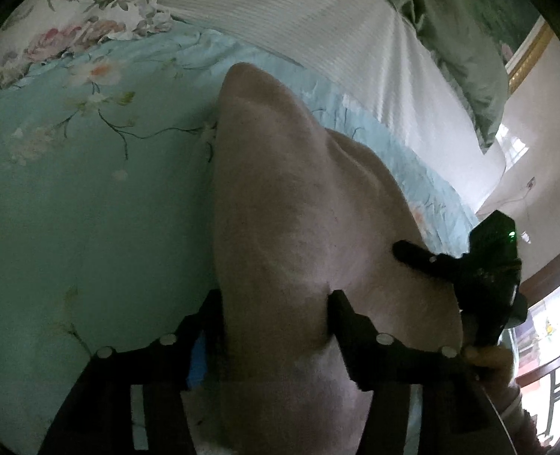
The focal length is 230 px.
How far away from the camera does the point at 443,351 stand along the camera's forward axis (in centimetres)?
6.0

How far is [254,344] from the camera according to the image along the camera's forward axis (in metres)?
0.094

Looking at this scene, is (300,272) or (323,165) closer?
(300,272)

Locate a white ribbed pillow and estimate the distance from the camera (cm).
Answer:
(355, 48), 37.8 cm

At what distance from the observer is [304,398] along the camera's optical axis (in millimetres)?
85

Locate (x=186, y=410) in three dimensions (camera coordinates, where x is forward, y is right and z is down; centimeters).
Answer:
(8.6, -4.9, 9.6)

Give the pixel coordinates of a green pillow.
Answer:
(464, 40)

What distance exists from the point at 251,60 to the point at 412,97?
1.363 feet

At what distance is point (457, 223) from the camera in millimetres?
485

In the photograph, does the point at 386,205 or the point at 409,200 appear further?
the point at 409,200

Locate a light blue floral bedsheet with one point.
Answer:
[75,208]

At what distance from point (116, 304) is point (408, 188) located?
1.651ft

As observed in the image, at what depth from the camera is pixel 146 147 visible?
168mm

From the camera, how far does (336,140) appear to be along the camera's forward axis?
23.8cm

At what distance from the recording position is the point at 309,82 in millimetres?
403

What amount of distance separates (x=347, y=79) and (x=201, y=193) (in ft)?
1.548

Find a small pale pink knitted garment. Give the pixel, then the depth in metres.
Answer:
(292, 216), 0.127 metres

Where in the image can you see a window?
[542, 339]

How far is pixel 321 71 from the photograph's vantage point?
0.433 meters

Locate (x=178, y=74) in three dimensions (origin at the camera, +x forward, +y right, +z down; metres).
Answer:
(0.240, -0.134, -0.207)

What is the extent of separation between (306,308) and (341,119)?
399 mm

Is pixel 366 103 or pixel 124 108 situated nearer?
pixel 124 108
